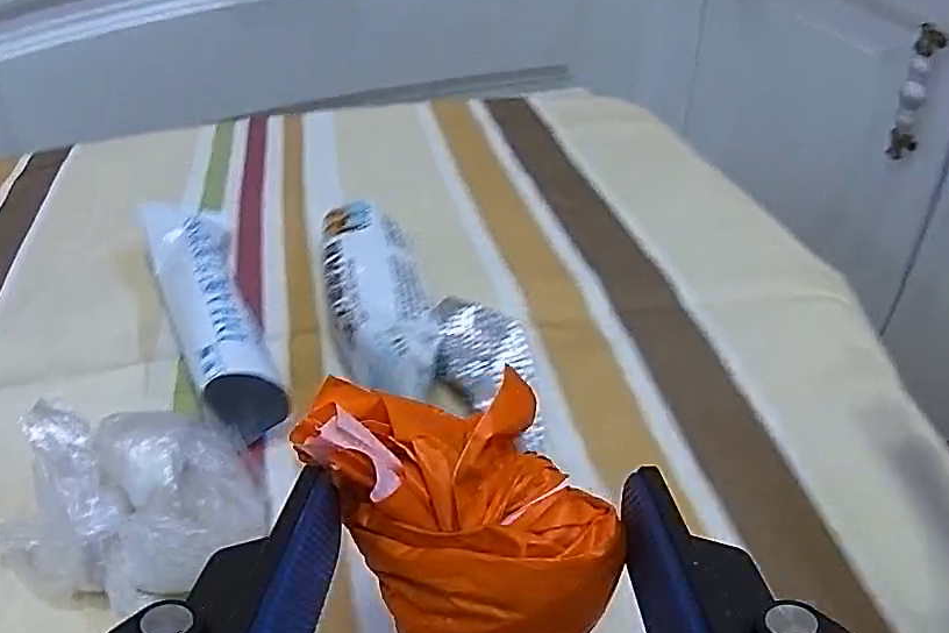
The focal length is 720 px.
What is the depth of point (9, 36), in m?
0.50
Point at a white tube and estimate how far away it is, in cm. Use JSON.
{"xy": [208, 308], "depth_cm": 21.6}
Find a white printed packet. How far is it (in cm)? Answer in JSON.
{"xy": [371, 300], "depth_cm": 23.2}
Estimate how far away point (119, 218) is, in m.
0.32
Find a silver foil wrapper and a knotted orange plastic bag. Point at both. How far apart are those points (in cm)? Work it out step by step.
Silver foil wrapper: pixel (482, 343), depth: about 22.8 cm
Knotted orange plastic bag: pixel (482, 556), depth: about 10.1 cm
Offset across the image: about 2.5 cm
Depth offset = 22.8 - 10.1 = 12.7 cm
Total distance = sqrt(offset across the image^2 + depth offset^2) = sqrt(2.5^2 + 12.7^2) = 12.9 cm
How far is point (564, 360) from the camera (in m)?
0.25
